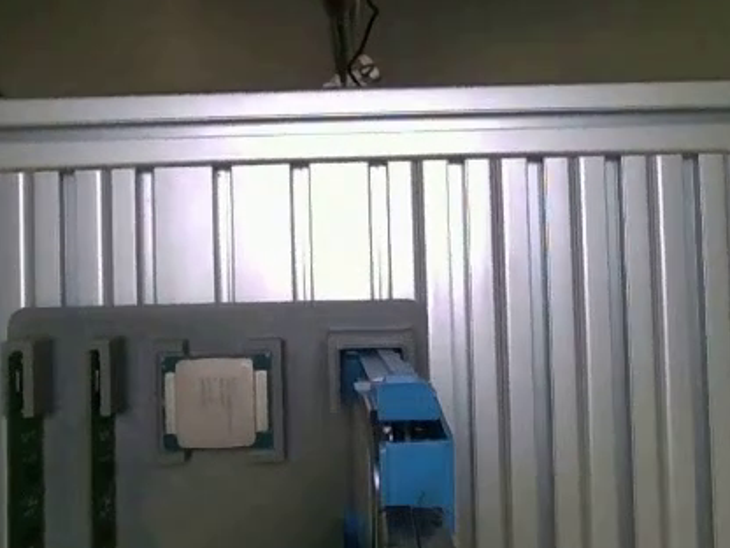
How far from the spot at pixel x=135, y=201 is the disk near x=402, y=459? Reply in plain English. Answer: The straight-line distance between the disk near x=402, y=459 and the spot at pixel x=135, y=201 is 22.2 cm.
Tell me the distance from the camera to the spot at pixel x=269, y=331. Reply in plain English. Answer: From where the picture was taken, the spot at pixel x=269, y=331 is about 33.8 cm away.
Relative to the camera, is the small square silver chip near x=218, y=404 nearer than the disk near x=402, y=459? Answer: Nope.
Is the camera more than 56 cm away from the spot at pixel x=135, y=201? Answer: Nope.
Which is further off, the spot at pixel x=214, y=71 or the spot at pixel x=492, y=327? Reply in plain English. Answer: Comparing the spot at pixel x=214, y=71 with the spot at pixel x=492, y=327, the object at greater depth is the spot at pixel x=214, y=71.
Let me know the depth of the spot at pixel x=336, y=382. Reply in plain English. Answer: From the viewpoint of this photo, the spot at pixel x=336, y=382 is 32.5 cm away.
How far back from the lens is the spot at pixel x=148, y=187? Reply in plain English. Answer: The distance between the lens and the spot at pixel x=148, y=187 is 34.8 cm.
